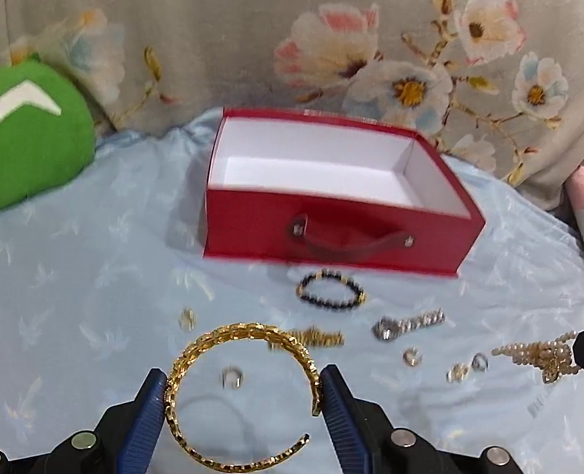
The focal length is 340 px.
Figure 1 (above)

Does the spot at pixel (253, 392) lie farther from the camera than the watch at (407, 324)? Nope.
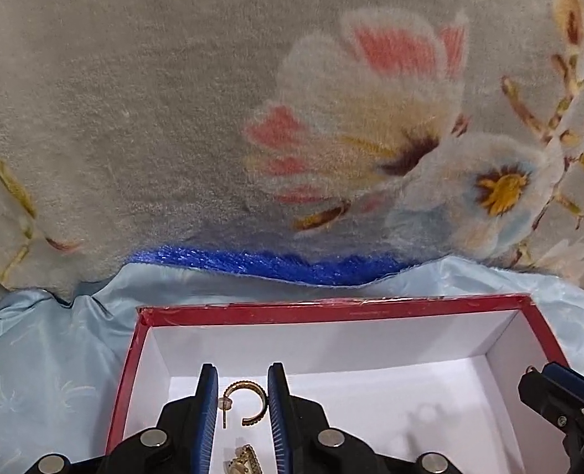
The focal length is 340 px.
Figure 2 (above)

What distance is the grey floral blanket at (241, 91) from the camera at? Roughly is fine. 23 cm.
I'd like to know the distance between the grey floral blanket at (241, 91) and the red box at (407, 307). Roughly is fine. 20 cm.
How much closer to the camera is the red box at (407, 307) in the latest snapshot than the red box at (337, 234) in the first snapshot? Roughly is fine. 13 cm.
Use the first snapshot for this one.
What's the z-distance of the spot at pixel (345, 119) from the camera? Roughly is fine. 53 cm.
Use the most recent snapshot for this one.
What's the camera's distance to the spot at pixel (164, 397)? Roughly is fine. 24 cm.
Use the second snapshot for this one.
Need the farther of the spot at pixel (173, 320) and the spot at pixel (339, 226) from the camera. The spot at pixel (339, 226).
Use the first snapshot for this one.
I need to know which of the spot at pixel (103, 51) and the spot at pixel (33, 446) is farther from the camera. The spot at pixel (103, 51).
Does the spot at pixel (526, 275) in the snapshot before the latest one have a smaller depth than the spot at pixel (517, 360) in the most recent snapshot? Nope.
